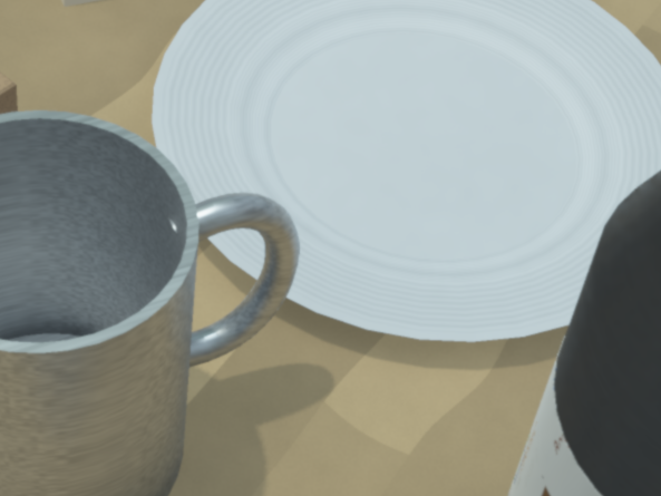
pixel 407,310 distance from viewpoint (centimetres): 53
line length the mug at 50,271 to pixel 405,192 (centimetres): 14
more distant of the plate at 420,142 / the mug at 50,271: plate
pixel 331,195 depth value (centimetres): 57
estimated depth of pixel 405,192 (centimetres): 57
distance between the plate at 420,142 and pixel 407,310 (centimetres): 8
